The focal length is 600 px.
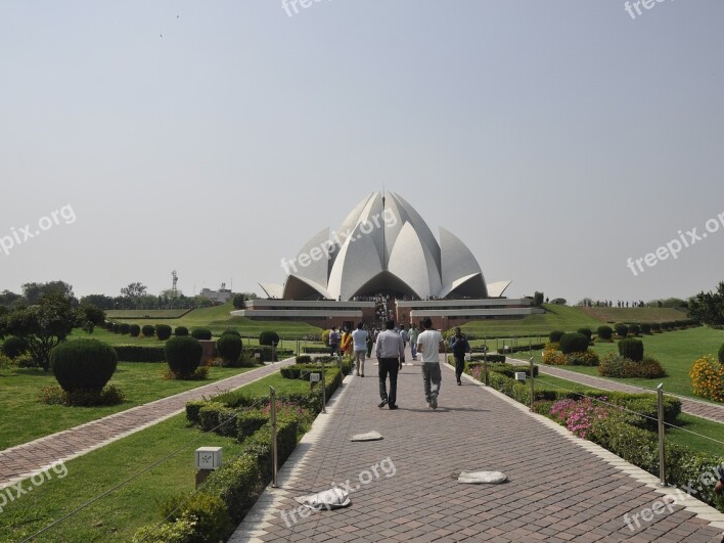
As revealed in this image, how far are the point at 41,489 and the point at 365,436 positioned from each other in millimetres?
3344

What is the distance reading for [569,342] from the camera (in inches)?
806

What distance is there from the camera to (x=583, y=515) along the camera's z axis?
13.9 ft

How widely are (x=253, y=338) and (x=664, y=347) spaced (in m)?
21.2

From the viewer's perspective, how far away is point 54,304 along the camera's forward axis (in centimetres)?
1736

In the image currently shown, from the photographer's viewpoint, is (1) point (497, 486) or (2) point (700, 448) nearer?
(1) point (497, 486)

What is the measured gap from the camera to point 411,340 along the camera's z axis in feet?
65.8

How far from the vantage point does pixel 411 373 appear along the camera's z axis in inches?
638

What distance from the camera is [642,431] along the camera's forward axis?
607 centimetres

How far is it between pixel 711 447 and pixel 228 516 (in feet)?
19.5

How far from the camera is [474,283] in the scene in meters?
55.4

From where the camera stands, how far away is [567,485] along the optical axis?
5.03 meters

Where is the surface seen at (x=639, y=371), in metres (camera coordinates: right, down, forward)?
(7.35, 2.65, 15.74)

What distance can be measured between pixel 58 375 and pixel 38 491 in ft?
19.5

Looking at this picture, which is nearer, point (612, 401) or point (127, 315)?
point (612, 401)

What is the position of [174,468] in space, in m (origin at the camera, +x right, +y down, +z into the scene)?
(-1.94, 2.04, 6.15)

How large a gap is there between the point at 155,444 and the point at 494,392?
6835 mm

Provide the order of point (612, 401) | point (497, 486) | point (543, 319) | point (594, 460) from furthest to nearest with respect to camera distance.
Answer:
point (543, 319), point (612, 401), point (594, 460), point (497, 486)

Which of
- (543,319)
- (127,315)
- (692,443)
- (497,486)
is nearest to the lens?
(497,486)

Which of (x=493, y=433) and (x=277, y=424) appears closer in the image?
(x=277, y=424)

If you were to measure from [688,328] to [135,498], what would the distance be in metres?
46.7

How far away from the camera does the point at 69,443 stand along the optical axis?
756 centimetres

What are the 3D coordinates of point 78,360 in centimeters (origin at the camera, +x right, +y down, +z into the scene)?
(-508, 160, 1068)
